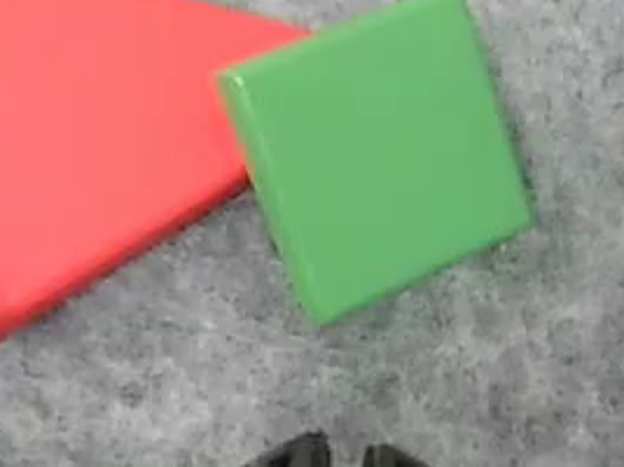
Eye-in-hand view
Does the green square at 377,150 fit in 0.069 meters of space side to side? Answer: yes
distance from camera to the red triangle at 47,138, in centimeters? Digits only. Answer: 13.6
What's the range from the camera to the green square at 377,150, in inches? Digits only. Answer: 5.3
